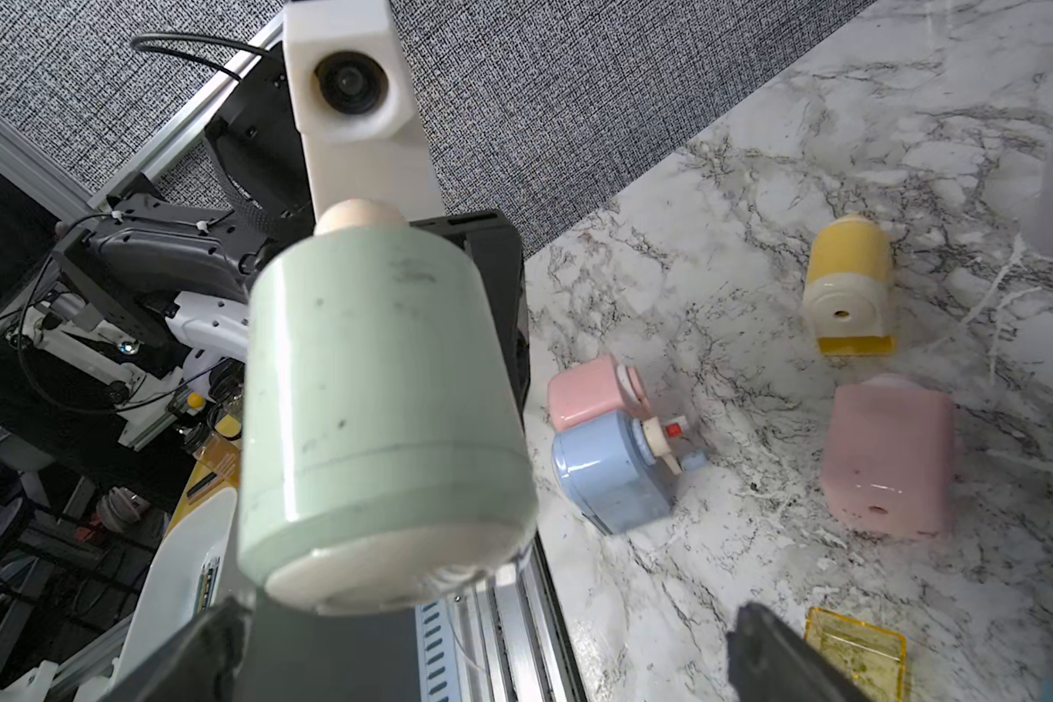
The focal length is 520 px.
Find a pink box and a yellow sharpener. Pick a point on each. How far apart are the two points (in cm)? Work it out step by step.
Pink box: at (890, 440), depth ~ 28.1 cm
Yellow sharpener: at (849, 276), depth ~ 34.4 cm
Difference in the image plane ~ 9.4 cm
Depth difference = 34.4 - 28.1 = 6.3 cm
Distance = sqrt(difference in the image plane**2 + depth difference**2) = sqrt(9.4**2 + 6.3**2) = 11.3 cm
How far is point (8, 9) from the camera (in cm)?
54.6
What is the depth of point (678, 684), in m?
0.340
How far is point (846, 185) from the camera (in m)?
0.499
